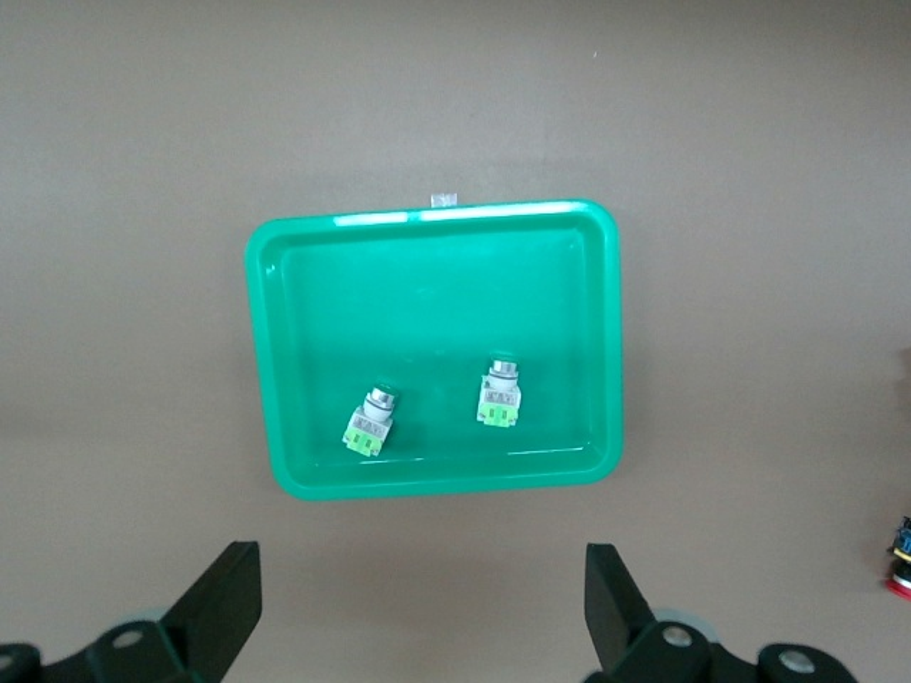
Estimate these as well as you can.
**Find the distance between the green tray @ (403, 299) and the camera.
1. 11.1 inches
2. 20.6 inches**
2

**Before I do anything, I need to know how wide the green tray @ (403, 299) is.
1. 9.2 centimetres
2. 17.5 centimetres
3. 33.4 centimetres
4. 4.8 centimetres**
3

